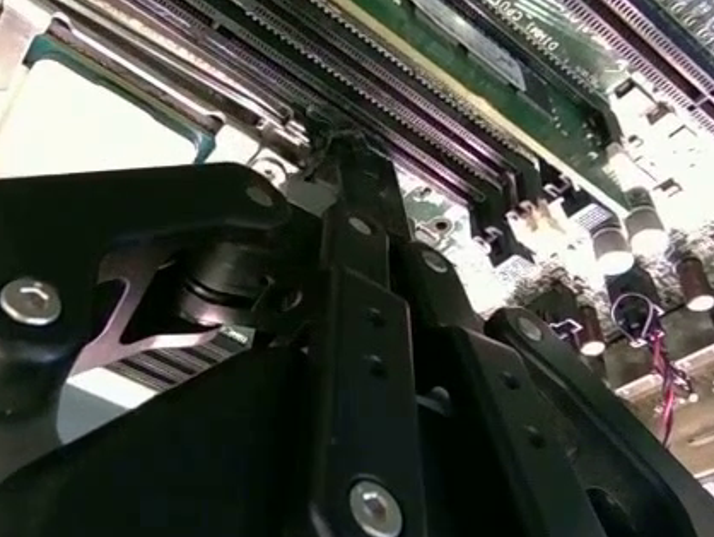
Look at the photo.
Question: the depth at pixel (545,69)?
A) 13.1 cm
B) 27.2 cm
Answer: A)

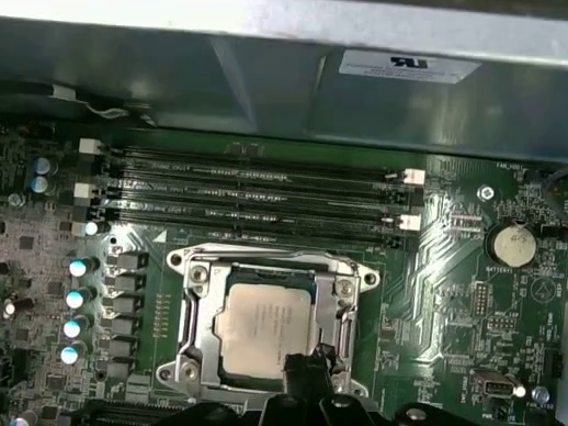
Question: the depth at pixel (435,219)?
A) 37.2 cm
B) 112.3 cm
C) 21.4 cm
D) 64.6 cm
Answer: C)

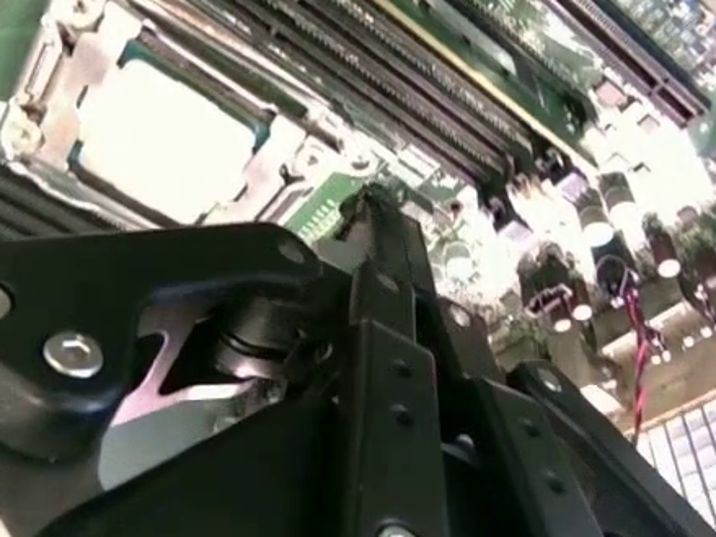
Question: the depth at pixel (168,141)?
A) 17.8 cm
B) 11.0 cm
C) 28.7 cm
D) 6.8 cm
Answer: A)

